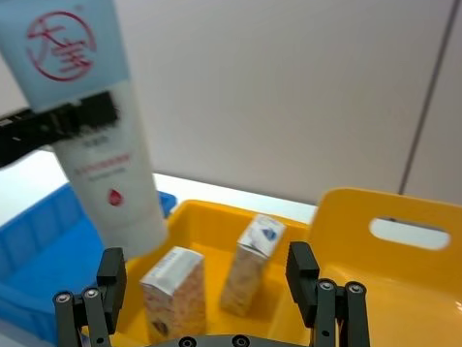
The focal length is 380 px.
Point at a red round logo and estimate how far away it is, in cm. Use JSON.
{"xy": [61, 40], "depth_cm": 19.5}
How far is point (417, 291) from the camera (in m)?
0.47
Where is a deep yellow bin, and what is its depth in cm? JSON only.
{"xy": [434, 299], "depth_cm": 46.2}
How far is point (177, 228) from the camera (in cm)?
51.1
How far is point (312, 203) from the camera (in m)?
0.66
